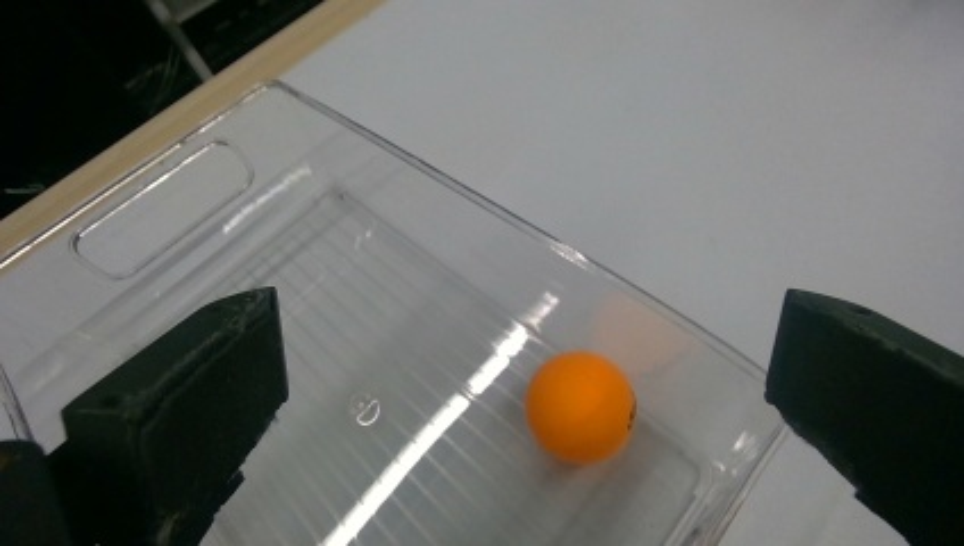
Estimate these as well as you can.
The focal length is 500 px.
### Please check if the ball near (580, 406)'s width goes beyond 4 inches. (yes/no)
No.

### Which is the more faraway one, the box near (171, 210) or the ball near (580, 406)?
The box.

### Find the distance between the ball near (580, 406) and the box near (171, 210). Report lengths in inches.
Approximately 11.1 inches.

